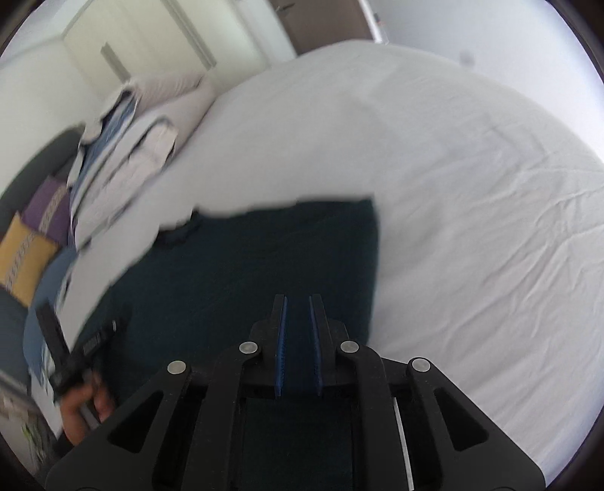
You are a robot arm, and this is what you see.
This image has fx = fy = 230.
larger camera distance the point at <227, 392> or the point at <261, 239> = point at <261, 239>
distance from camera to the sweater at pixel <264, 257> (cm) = 21.6
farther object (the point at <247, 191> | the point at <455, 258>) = point at <247, 191>
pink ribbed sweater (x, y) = not visible
